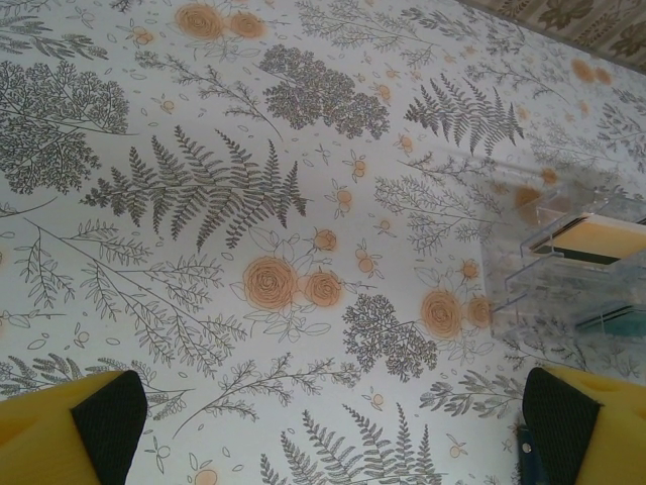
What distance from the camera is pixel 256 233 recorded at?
29.6cm

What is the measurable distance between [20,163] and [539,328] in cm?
43.2

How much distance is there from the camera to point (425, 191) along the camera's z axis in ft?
1.203

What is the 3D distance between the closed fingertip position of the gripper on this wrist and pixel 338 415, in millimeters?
200

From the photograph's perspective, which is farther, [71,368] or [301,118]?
[301,118]

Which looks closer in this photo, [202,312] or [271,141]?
[202,312]

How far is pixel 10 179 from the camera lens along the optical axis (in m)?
0.250

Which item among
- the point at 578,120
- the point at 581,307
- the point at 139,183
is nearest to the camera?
the point at 139,183

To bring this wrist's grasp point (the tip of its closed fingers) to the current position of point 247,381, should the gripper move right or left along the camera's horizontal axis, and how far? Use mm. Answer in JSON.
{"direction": "left", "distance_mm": 54}

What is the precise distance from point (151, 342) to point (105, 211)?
0.307 feet

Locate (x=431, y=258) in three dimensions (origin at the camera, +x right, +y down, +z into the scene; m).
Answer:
(0.092, 0.013, 0.345)

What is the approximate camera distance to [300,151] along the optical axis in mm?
333

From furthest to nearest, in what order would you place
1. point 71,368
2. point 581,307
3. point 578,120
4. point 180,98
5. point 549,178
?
point 578,120
point 549,178
point 581,307
point 180,98
point 71,368

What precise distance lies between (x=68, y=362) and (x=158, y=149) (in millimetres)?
156

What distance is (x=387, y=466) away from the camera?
0.274m

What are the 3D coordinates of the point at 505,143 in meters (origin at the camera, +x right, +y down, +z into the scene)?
(0.195, -0.108, 0.427)

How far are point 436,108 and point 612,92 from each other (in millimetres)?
321

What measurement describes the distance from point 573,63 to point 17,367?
0.677 m

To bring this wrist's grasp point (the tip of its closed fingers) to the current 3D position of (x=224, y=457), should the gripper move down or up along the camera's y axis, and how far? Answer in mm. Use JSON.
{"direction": "down", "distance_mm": 98}

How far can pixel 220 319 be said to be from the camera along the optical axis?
267mm

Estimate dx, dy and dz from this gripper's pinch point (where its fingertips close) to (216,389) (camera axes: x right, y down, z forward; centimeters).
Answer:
(-7.3, 6.0, 15.9)

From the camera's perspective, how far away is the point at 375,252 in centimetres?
32.7

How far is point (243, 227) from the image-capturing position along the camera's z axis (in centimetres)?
29.4

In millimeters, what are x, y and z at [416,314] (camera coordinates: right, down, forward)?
(74, 58, 321)

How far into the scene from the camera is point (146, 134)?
0.292m

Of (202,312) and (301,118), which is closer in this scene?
(202,312)

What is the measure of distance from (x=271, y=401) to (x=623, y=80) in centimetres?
65.0
